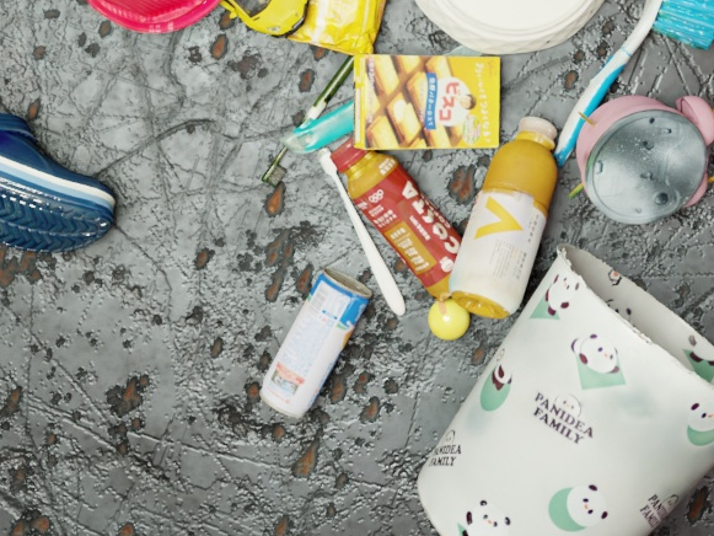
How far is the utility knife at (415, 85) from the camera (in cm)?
107.9
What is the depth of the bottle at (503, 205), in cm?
104.1
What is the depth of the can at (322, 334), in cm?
107.2
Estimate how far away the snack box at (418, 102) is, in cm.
105.2
